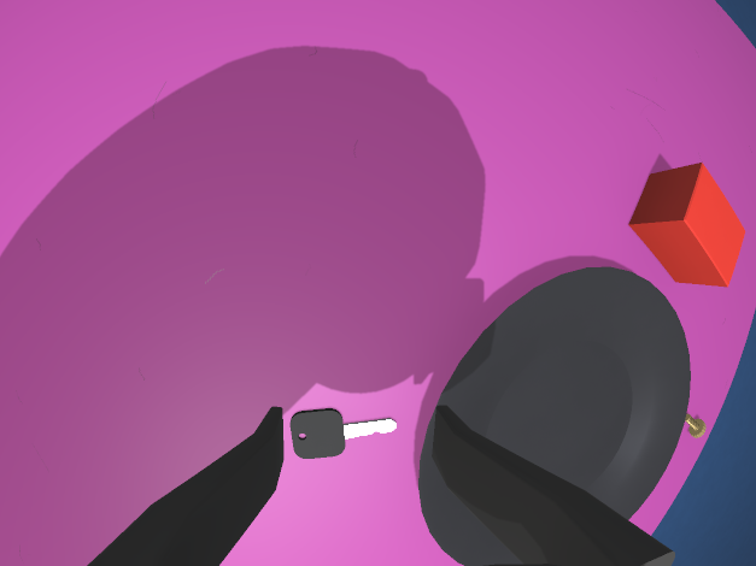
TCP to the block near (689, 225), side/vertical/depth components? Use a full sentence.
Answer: To land the fingertips on the block near (689, 225), translate the gripper 6.9 in right, 3.3 in up and 0.6 in forward.
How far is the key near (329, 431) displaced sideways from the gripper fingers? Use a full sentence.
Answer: The side offset from the fingertips to the key near (329, 431) works out to 0.4 in left.
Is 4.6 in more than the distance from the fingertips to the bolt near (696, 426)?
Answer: nope
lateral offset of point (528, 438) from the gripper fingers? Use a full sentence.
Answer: The arm's lateral step to align the jaws with point (528, 438) is 4.0 in right.
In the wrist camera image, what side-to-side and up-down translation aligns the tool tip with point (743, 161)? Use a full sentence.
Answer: The horizontal and vertical correction to target point (743, 161) is 13.2 in right and 6.0 in up.
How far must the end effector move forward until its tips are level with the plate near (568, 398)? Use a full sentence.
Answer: Looking down the gripper's axis, the fingertips are behind the plate near (568, 398) by 2.4 in.
